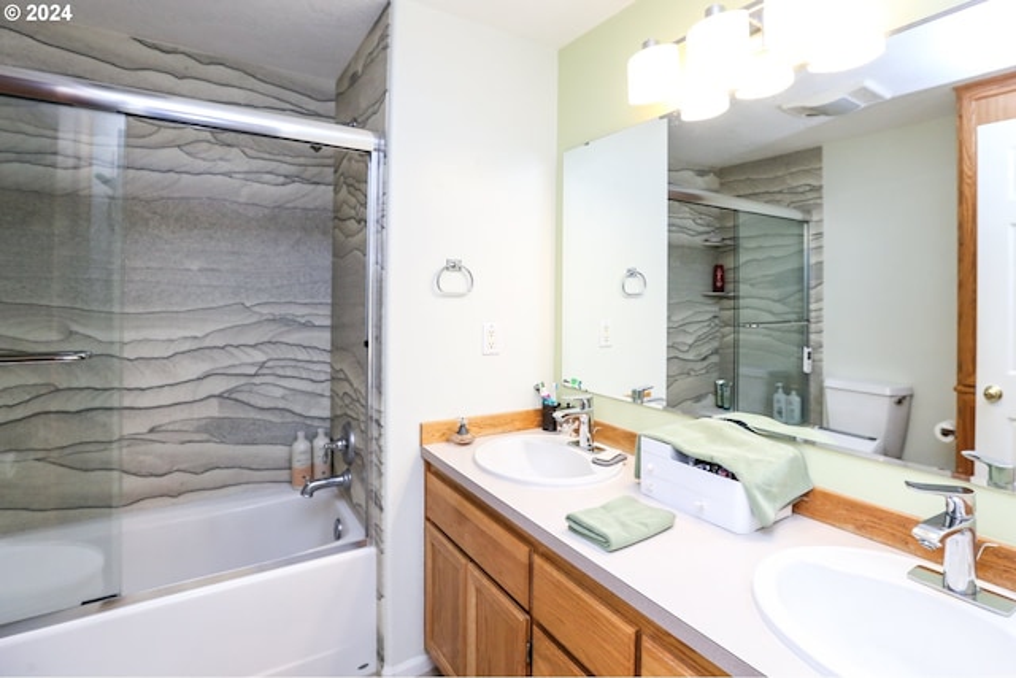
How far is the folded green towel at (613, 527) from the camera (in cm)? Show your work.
Edges: (579, 536), (666, 509)
True size ~ 20.7 cm
Apparent size = sqrt((666 - 579)**2 + (536 - 509)**2) = 91 px
Focal length ~ 490 px
Distance = focal length * true size / apparent size = 490 * 20.7 / 91 = 111.5 cm
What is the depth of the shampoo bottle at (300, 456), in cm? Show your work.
Edges: (299, 430), (300, 488)
True size ~ 27.6 cm
Apparent size = sqrt((300 - 299)**2 + (488 - 430)**2) = 58 px
Distance = focal length * true size / apparent size = 490 * 27.6 / 58 = 233.2 cm
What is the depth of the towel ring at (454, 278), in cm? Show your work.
Edges: (434, 279), (474, 279)
True size ~ 14.7 cm
Apparent size = 474 - 434 = 40 px
Distance = focal length * true size / apparent size = 490 * 14.7 / 40 = 180.1 cm
